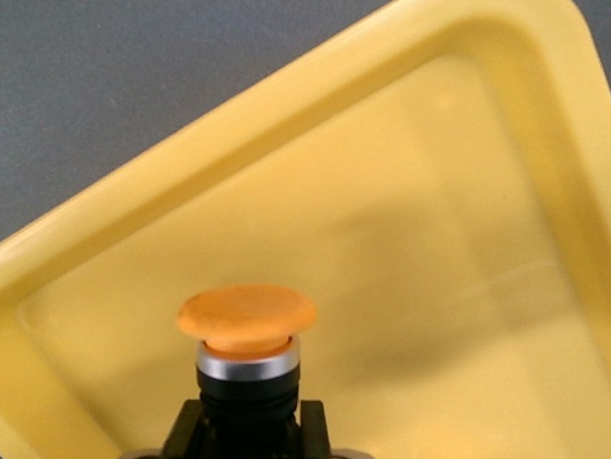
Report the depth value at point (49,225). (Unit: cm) Estimated at 17.3 centimeters.
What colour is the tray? Yellow
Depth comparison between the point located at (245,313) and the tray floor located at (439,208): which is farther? The tray floor is the farther one.
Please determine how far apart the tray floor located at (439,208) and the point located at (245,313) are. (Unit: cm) Roughly 9.8 centimeters in a straight line.
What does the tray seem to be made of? It seems to be made of smooth, slightly shiny plastic.
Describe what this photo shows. A gripper tool with a soft-looking suction cup at its tip reaches over a shallow rectangular tray. The tray has rounded corners and a raised rim, and nothing is lying in the part of it that's visible. A plain dark surface shows beyond the rim.
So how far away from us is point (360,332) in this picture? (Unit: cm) About 21.4 centimeters from the camera.
